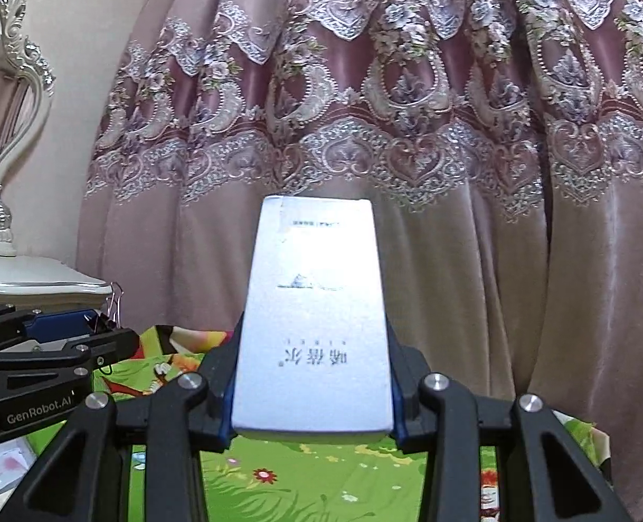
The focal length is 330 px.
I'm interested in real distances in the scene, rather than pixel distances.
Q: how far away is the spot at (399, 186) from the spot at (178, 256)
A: About 56.9 cm
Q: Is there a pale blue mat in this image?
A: No
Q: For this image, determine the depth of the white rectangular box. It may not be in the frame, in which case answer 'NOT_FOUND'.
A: About 9.0 cm
